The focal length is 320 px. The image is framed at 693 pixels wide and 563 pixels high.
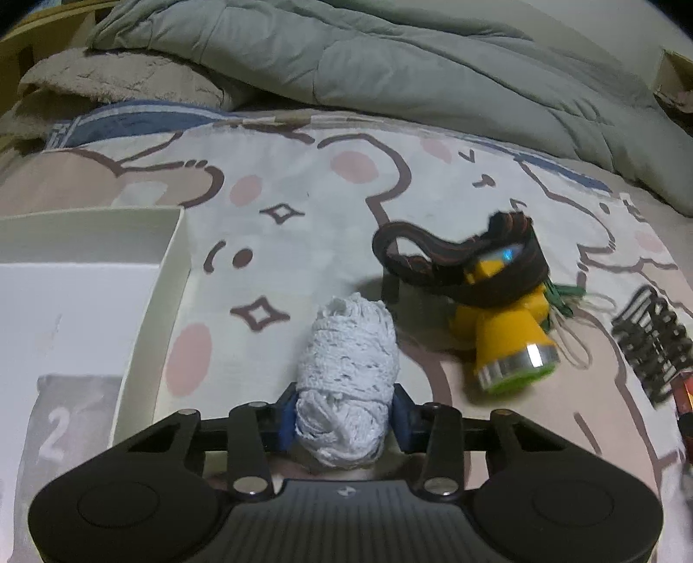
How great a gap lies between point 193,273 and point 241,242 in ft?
0.145

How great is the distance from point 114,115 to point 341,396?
49.4cm

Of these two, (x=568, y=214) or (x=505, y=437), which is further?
(x=568, y=214)

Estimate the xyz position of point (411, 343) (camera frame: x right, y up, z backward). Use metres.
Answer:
(0.039, -0.016, -0.192)

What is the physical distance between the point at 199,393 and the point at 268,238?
0.129 metres

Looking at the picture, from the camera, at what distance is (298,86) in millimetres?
424

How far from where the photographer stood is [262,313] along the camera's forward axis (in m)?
0.197

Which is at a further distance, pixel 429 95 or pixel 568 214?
pixel 429 95

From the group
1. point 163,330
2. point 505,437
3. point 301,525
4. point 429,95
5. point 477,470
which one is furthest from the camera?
point 429,95

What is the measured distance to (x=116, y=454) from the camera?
62 mm

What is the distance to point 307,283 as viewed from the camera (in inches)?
8.46

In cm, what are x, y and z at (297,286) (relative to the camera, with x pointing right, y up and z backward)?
(-3.2, 2.0, -21.3)

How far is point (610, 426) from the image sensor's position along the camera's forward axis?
0.526 feet

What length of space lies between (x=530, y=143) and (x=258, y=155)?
0.512m

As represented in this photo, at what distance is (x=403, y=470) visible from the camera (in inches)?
5.60

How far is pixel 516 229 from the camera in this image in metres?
0.148

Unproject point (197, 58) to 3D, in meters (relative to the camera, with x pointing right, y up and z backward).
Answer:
(-0.235, 0.409, -0.349)

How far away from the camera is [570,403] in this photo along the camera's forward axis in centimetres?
17.2

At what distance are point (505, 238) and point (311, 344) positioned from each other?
11.1cm

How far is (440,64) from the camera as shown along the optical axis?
0.433 meters

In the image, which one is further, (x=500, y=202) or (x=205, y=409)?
(x=500, y=202)

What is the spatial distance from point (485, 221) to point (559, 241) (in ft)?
0.314

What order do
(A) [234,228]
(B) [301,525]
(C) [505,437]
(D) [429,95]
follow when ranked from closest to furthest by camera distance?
(B) [301,525] < (C) [505,437] < (A) [234,228] < (D) [429,95]
